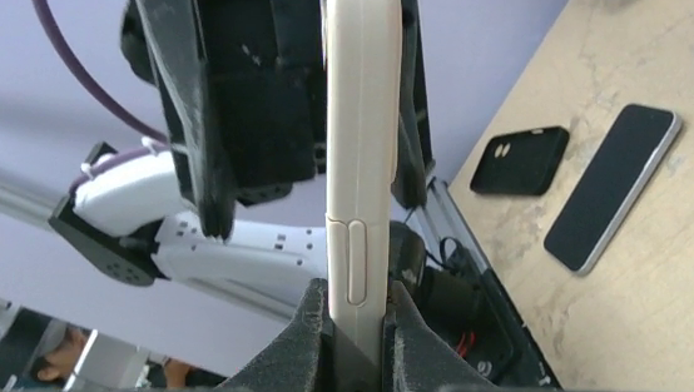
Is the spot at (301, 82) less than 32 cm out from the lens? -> Yes.
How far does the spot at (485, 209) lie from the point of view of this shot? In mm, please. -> Looks like 639 mm.
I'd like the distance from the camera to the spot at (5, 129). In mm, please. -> 743 mm.
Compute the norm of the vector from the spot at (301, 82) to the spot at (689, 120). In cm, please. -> I get 32 cm.
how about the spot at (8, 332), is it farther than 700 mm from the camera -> Yes.
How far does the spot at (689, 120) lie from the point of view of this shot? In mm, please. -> I'd say 402 mm.
